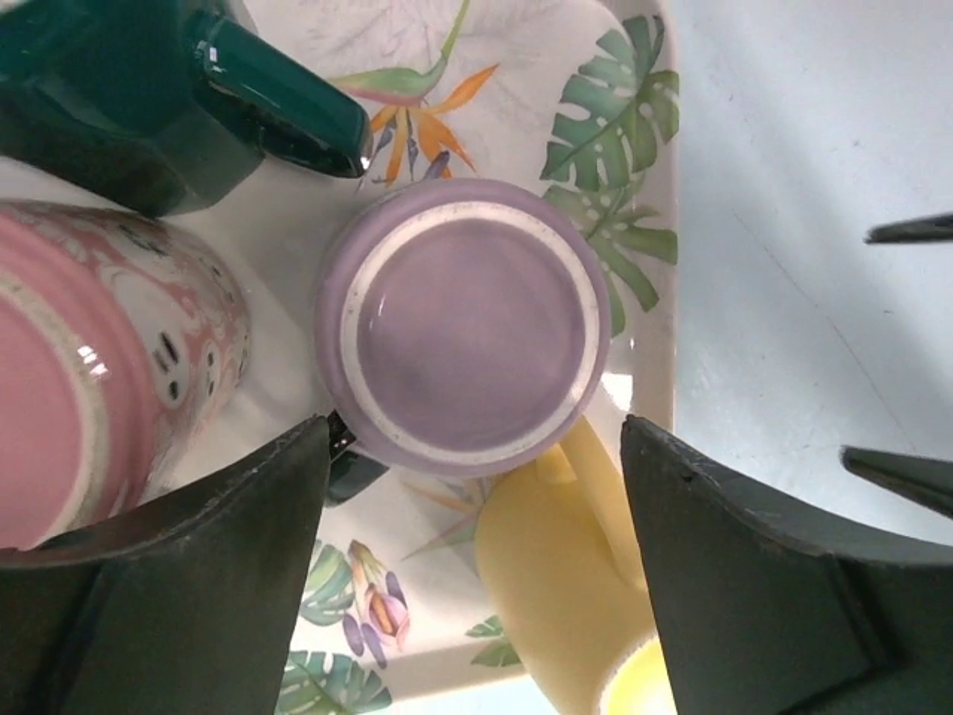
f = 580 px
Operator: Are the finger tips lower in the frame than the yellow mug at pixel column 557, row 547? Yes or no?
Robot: No
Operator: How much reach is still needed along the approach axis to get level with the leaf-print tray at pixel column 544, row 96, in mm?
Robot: Around 149 mm
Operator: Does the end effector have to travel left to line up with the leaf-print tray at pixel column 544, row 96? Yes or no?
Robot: No
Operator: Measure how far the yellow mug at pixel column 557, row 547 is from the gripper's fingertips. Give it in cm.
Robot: Around 7.6 cm
